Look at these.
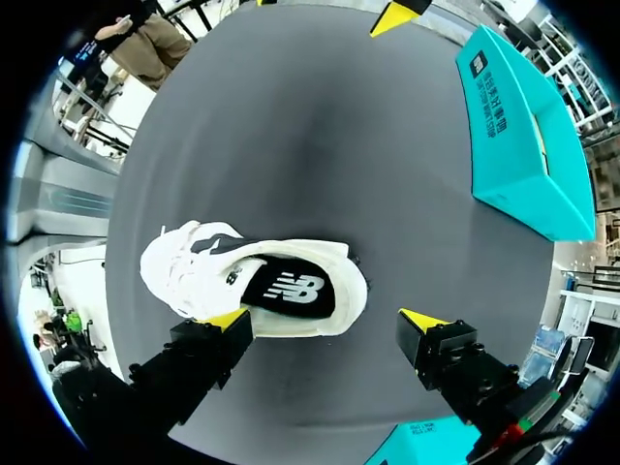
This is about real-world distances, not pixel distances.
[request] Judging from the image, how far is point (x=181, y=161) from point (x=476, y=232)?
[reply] 0.460 m
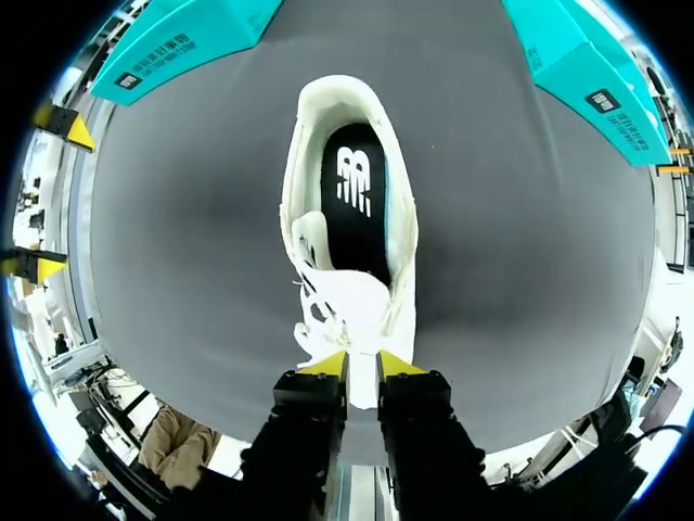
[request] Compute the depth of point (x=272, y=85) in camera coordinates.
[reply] 0.191 m
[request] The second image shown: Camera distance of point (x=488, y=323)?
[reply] 0.241 m
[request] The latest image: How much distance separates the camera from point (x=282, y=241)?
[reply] 0.226 m
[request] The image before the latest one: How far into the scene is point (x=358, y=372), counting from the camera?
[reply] 0.234 m
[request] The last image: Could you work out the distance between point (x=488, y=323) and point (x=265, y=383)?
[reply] 0.300 m
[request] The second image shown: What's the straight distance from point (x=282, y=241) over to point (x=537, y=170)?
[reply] 0.316 m
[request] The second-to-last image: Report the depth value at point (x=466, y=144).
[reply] 0.244 m
